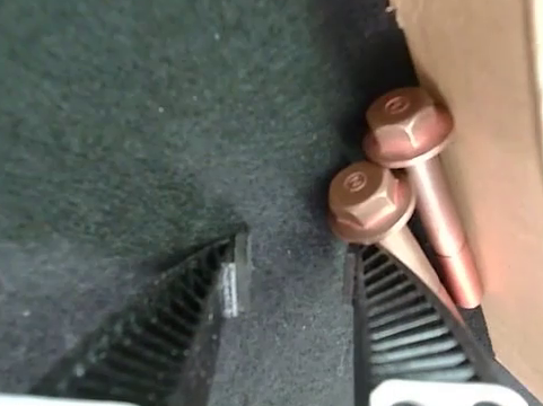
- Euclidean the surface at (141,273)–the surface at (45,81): 0.050m
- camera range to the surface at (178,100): 0.121m
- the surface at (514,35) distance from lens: 0.098m
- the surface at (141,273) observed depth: 0.130m
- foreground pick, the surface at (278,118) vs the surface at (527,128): the surface at (527,128)
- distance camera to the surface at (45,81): 0.109m
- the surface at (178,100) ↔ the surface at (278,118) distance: 0.026m
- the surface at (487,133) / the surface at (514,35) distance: 0.031m
